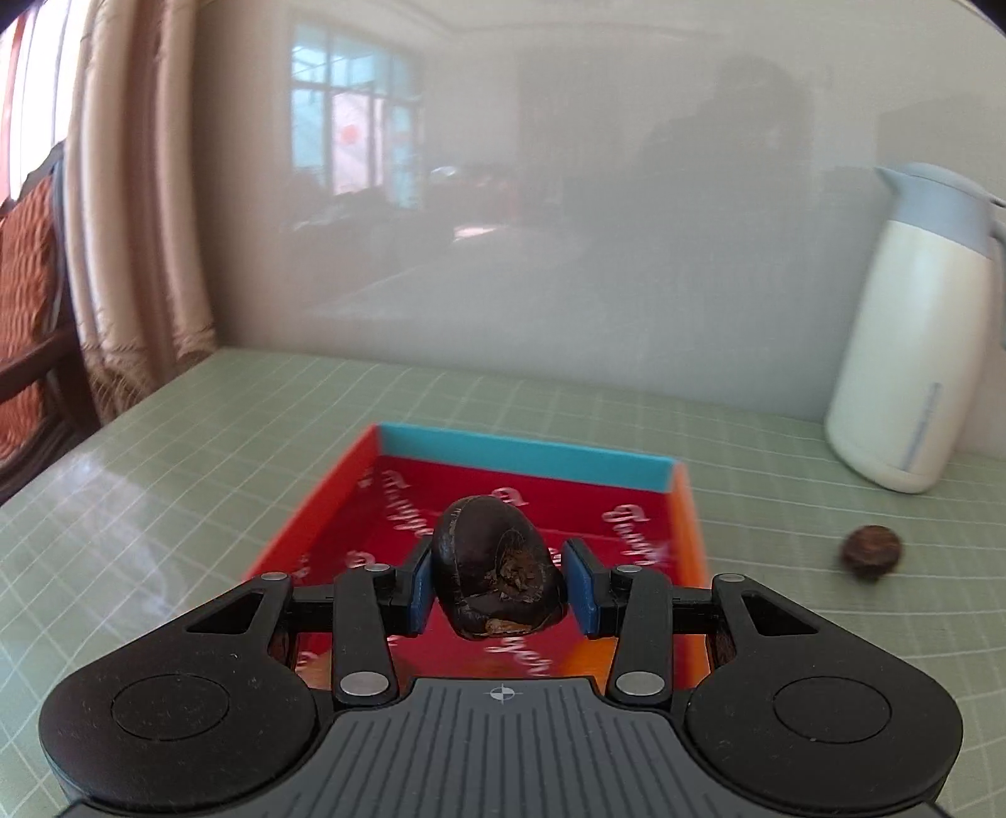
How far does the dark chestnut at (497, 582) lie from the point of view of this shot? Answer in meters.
0.11 m from the camera.
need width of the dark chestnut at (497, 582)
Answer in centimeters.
Probably around 3 cm.
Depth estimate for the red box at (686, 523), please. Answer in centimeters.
Looks like 19 cm.
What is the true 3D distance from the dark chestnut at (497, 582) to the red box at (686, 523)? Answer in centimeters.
Around 11 cm, point to point.
